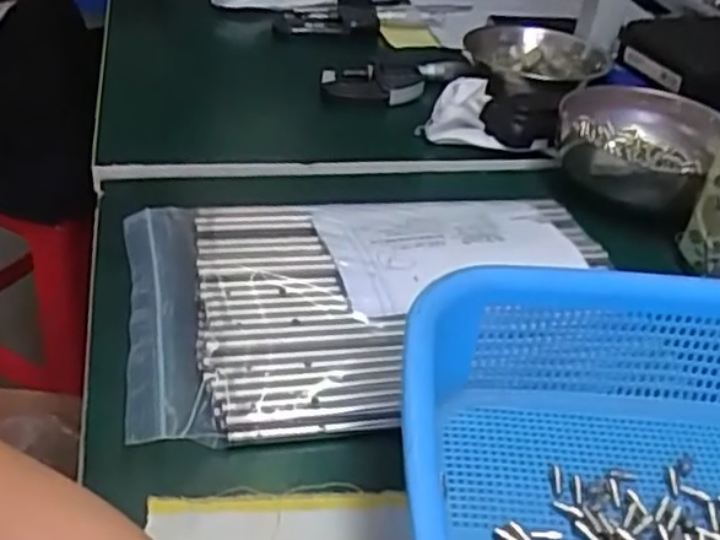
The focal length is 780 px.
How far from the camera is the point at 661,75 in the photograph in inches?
26.09

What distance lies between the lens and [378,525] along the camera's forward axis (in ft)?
1.158

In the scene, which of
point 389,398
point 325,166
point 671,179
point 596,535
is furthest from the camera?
point 325,166

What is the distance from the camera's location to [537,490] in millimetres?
353

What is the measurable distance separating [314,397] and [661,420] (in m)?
0.173

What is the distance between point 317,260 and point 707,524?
0.762ft

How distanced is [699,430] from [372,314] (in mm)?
173

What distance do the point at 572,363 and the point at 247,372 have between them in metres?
0.161

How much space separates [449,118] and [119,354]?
1.103 feet

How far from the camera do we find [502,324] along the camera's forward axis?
0.372 meters

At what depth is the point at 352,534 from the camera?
13.81 inches

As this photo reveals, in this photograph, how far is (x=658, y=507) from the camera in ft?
1.156

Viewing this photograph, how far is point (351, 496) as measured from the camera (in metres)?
0.351

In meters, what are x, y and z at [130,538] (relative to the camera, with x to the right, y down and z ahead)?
(-0.079, 0.092, 0.268)

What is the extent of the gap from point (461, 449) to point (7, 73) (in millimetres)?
788

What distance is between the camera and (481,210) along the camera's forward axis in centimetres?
52.3

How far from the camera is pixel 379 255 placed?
17.88 inches

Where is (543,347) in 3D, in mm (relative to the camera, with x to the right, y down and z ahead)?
(89, 38, 383)

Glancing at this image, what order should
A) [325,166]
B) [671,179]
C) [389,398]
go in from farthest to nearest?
[325,166]
[671,179]
[389,398]

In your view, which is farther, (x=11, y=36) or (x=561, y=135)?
(x=11, y=36)

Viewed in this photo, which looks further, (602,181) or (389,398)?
(602,181)

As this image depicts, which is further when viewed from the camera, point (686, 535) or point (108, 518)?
point (686, 535)

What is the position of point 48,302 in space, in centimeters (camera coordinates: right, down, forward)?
(-43.8, 4.6, 108.9)
